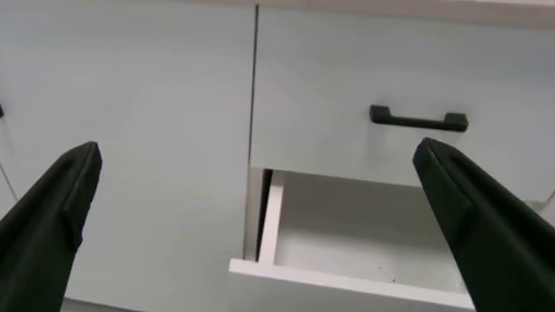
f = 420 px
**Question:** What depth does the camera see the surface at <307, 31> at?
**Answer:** The estimated depth of the surface at <307, 31> from the camera is 43.3 centimetres.

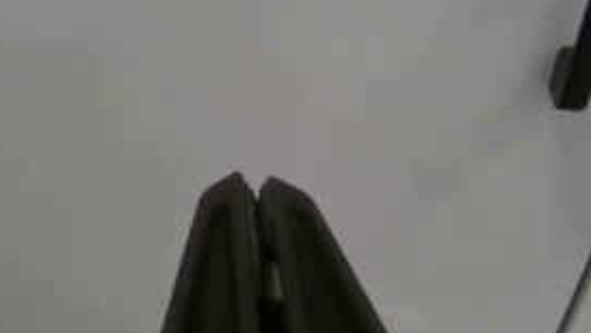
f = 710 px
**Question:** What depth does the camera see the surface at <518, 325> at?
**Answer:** The estimated depth of the surface at <518, 325> from the camera is 38.7 centimetres.

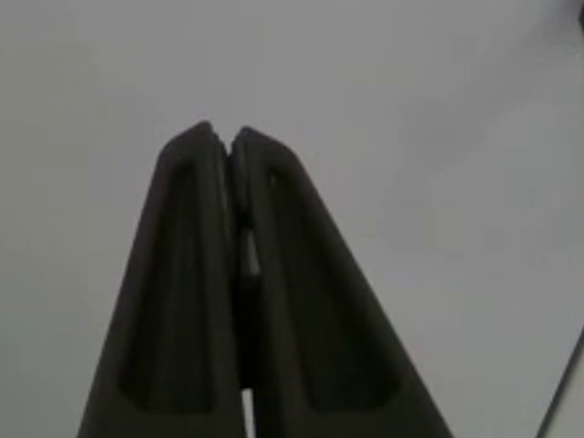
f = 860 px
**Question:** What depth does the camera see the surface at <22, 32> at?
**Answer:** The estimated depth of the surface at <22, 32> from the camera is 33.6 centimetres.

